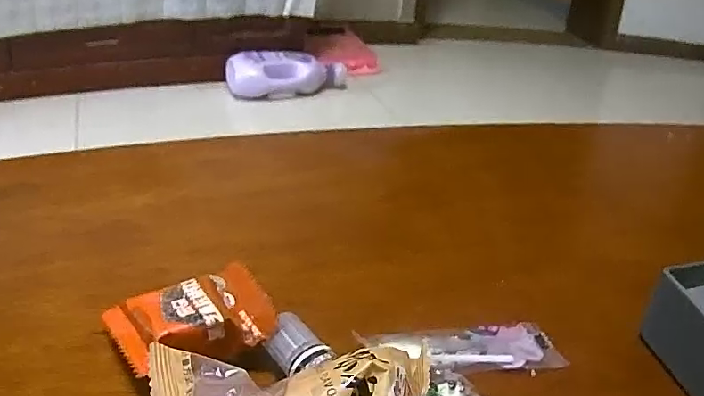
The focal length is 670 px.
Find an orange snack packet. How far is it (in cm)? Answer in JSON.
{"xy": [216, 317], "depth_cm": 29.5}
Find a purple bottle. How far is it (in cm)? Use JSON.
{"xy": [256, 75], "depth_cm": 177.9}
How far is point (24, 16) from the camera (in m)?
1.618
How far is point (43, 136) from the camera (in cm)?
157.3
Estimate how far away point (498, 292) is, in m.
0.367
